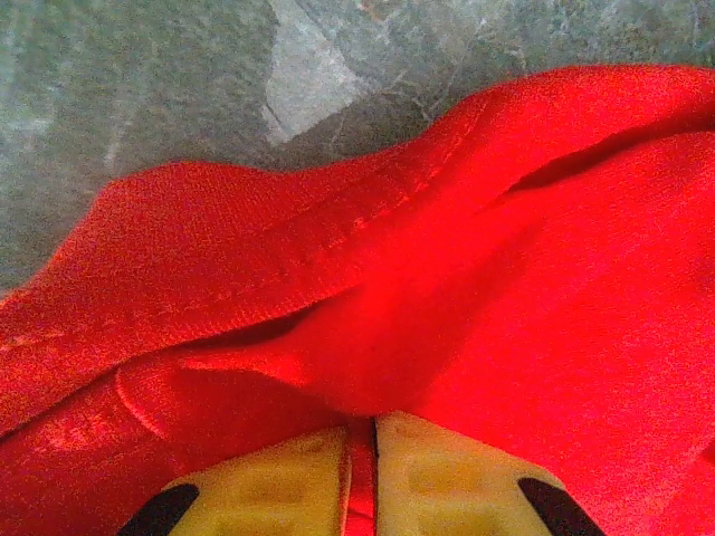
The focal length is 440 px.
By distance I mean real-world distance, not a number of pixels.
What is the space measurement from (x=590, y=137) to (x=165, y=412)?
3.21 inches

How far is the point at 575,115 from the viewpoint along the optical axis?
6.9 cm

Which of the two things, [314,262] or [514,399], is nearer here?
[314,262]

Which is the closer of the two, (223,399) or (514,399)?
(223,399)

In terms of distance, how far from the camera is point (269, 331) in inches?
2.67

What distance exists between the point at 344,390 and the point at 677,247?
3.06 inches

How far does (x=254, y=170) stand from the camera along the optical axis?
0.212ft

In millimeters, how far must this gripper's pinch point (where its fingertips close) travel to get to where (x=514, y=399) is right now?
34

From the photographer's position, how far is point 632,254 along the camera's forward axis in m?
0.089

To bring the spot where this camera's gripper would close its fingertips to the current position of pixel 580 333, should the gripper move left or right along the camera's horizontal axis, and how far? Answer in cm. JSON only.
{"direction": "right", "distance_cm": 4.8}

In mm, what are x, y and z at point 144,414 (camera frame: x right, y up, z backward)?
(-31, -22, -65)

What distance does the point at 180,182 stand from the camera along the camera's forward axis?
61mm

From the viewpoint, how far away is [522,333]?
88mm

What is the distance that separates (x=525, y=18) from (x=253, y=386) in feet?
0.247

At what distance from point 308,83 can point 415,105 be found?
0.059 ft

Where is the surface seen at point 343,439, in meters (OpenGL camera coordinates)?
(-0.001, -0.028, -0.072)

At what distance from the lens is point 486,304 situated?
3.14 inches

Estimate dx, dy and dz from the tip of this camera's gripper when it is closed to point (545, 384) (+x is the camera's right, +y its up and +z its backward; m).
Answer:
(0.041, 0.009, -0.003)

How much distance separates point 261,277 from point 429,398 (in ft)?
0.143

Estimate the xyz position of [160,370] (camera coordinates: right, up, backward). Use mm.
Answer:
(-28, -15, -64)

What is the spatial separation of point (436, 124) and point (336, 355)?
0.133ft

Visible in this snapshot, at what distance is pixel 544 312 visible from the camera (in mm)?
87

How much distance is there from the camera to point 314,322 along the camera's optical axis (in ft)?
0.228
